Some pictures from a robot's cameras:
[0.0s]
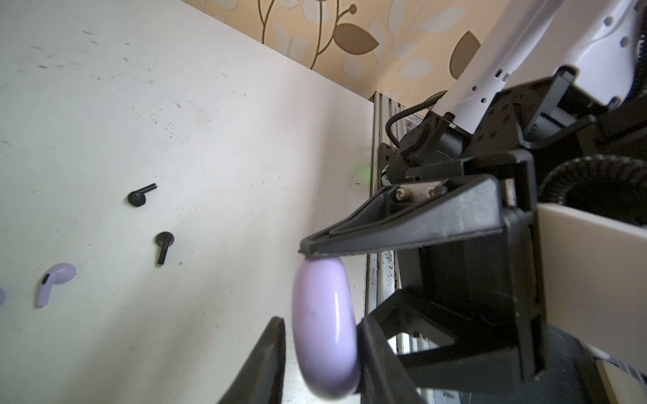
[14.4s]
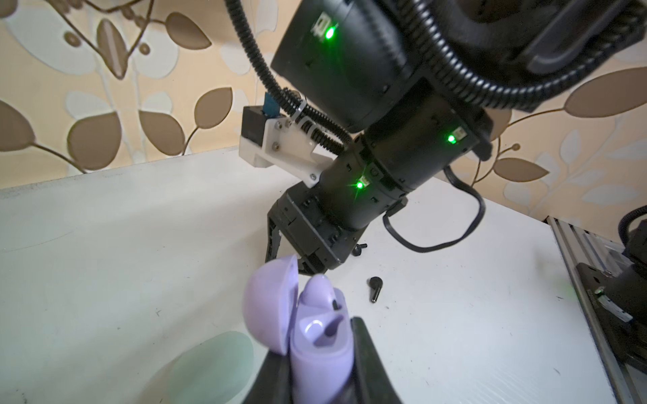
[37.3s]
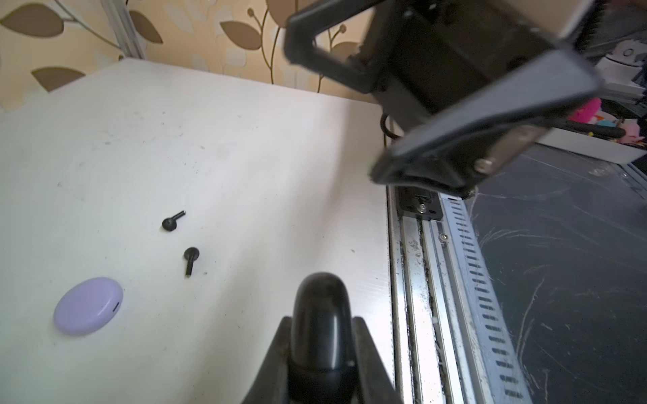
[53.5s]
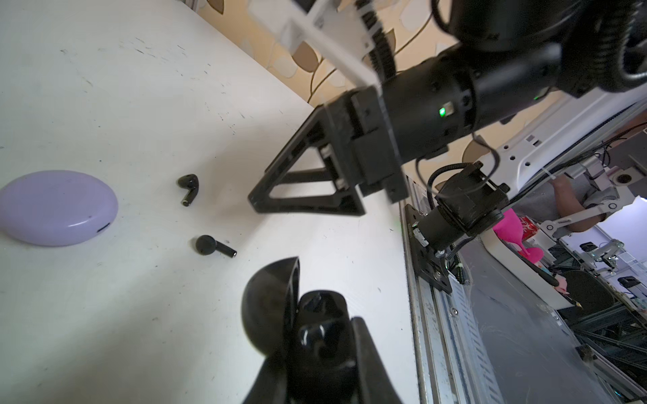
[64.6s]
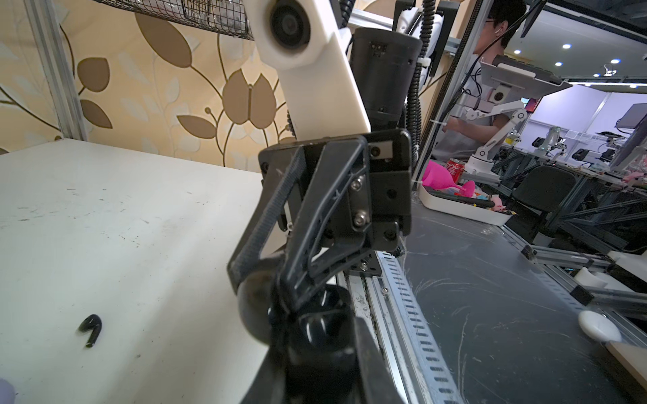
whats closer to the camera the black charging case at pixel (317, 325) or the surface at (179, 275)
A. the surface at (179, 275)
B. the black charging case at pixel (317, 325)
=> B
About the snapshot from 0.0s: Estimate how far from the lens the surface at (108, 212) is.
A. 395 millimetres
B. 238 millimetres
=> B
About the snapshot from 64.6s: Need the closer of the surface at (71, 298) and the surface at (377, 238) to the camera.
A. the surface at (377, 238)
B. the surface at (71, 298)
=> A
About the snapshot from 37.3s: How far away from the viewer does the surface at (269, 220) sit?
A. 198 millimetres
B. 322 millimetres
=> B
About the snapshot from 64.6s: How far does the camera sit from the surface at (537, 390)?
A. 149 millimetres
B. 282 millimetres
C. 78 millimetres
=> B
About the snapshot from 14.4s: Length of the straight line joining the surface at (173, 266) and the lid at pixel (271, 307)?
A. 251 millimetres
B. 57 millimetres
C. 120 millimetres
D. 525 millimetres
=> A
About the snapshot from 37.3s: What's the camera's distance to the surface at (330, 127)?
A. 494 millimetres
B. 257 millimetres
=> A
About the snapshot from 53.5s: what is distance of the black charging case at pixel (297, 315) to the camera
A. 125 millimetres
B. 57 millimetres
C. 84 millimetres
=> C
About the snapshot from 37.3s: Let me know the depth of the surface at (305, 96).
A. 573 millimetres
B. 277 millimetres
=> A
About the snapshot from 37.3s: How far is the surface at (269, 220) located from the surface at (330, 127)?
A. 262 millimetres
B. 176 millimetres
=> A
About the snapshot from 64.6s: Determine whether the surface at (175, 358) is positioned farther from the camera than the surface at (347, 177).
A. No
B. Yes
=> B
